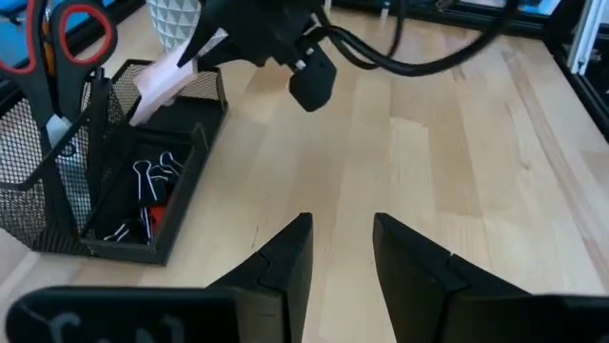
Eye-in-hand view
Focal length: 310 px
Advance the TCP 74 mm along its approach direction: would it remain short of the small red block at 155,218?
yes
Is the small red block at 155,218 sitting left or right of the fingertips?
That's left.
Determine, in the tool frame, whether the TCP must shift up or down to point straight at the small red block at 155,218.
Shift down.
